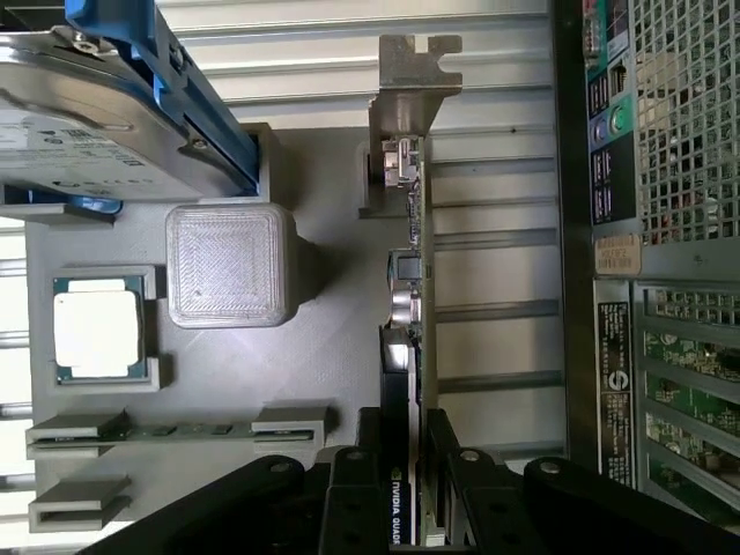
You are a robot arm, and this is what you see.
[INFO] sensor-to-grey plastic holder at pixel x=337, y=348 distance (millimeters): 242
[INFO] pixel x=458, y=261 camera depth (millimeters): 248
[INFO] depth of pixel x=451, y=163 (millimeters): 248
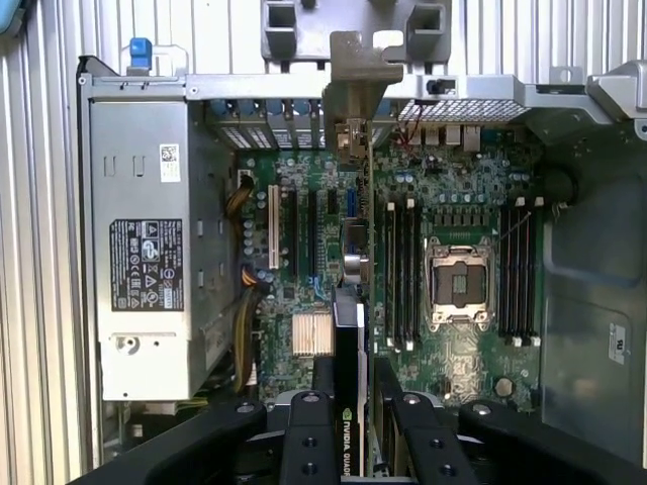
[INFO] sensor-to-silver end bracket at pixel x=354, y=112 distance (millimeters): 149
[INFO] pixel x=589, y=52 camera depth (millimeters): 433
[INFO] depth of pixel x=28, y=331 (millimeters): 435
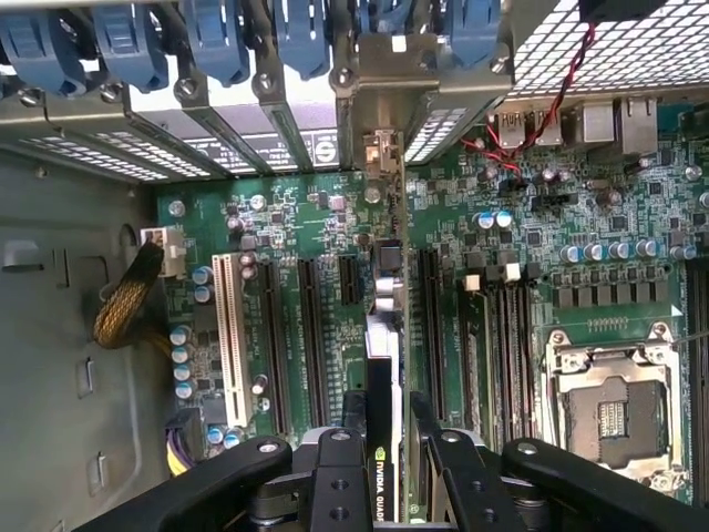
[INFO] sensor-to-motherboard at pixel x=309, y=222 distance (millimeters): 222
[INFO] pixel x=687, y=151 camera depth (millimeters): 226
[INFO] depth of pixel x=197, y=324 (millimeters): 219
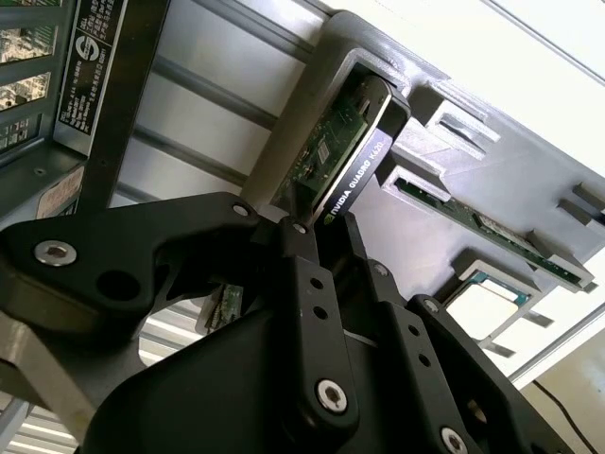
[INFO] sensor-to-black cooler at pixel x=354, y=161 distance (millimeters): 134
[INFO] pixel x=87, y=264 camera depth (millimeters): 67
[INFO] depth of pixel x=276, y=161 (millimeters): 192
